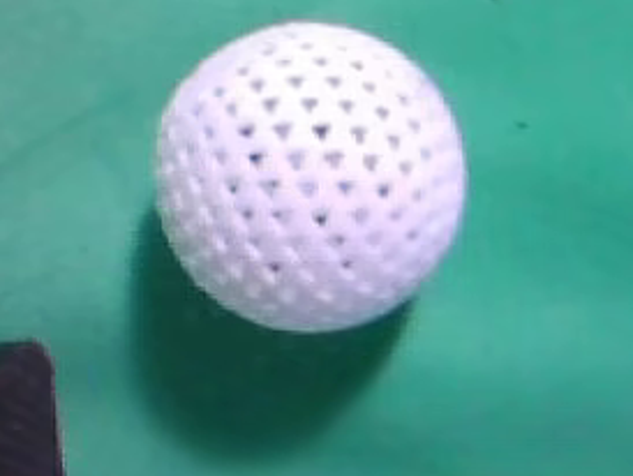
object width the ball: 0.038 m
